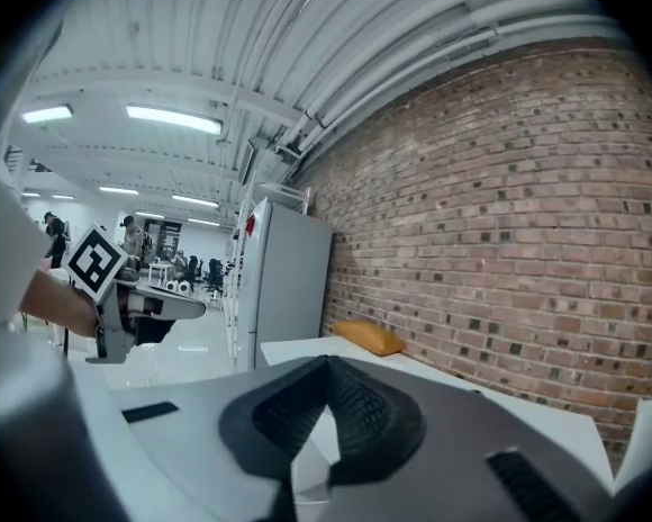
Is it the surface at (359, 131) or the surface at (447, 270) that's closer to the camera?
A) the surface at (447, 270) B) the surface at (359, 131)
A
Compare the depth of the surface at (302, 376) and the surface at (191, 269); which is closer to the camera?
A) the surface at (191, 269) B) the surface at (302, 376)
B
Is the separation between the surface at (301, 275) and the camera under 60 cm?
A) Yes B) No
B
Camera-wise, the surface at (355, 309) or the surface at (305, 144), which is closer?
A) the surface at (305, 144) B) the surface at (355, 309)
B
How far apart, point to point, are the surface at (359, 131) and the surface at (447, 270)?
A) 326 cm B) 148 cm
B
